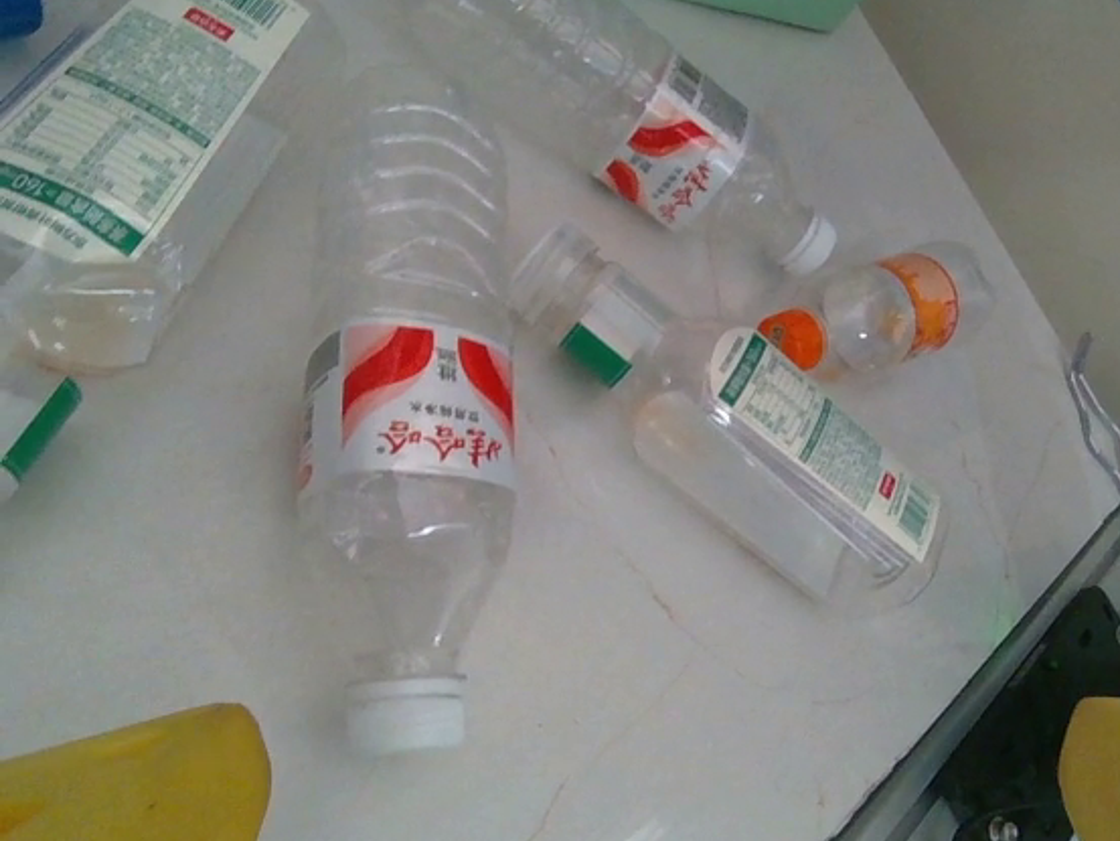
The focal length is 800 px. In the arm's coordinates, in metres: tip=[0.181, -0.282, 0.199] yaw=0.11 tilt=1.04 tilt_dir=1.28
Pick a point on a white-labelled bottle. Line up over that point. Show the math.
White-labelled bottle: pixel (408, 442)
Spot straight below the gripper: (321, 807)
Gap right in the picture ≈ -0.005 m (measured parallel to the ground, though from here the point appears right of the landing spot)
Gap up in the picture ≈ 0.090 m
Picture right, in the arm's axes = (cos(yaw), sin(yaw)) = (cos(0.11), sin(0.11)) = (0.994, 0.110)
Picture up, in the arm's axes = (-sin(yaw), cos(yaw)) = (-0.110, 0.994)
Move = gap right × picture right + gap up × picture up = -0.005 × (0.994, 0.110) + 0.090 × (-0.110, 0.994) = (-0.015, 0.089) m
Goal = tip + move = (0.181, -0.282) + (-0.015, 0.089) = (0.166, -0.193) m
Distance to move = √((-0.015)² + 0.089²) = 0.090 m
Lined up already (within 0.02 m)? 0.090 ≥ 0.02, so no
